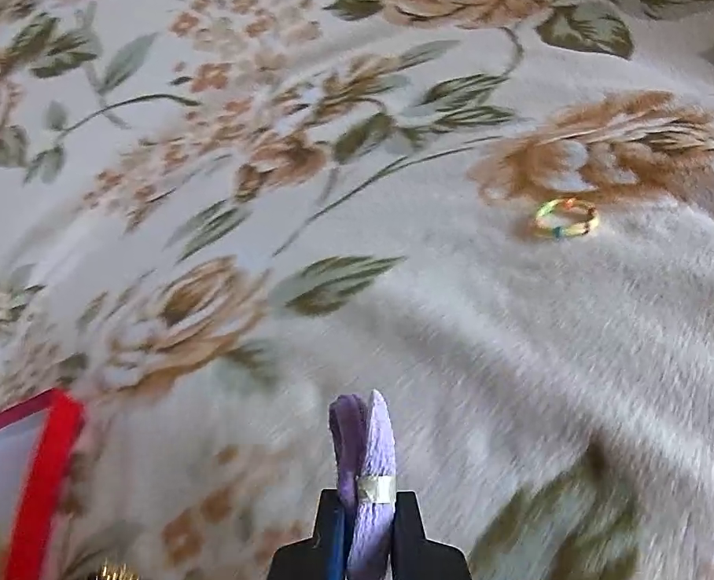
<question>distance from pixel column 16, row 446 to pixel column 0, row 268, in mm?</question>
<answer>around 267 mm</answer>
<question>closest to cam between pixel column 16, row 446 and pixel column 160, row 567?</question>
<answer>pixel column 160, row 567</answer>
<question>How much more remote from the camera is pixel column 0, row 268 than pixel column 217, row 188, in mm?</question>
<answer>around 73 mm</answer>
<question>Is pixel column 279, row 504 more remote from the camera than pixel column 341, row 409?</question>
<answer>yes</answer>
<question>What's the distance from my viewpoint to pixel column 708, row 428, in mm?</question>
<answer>around 113 mm</answer>
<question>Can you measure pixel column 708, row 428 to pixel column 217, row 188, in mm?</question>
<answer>around 373 mm</answer>
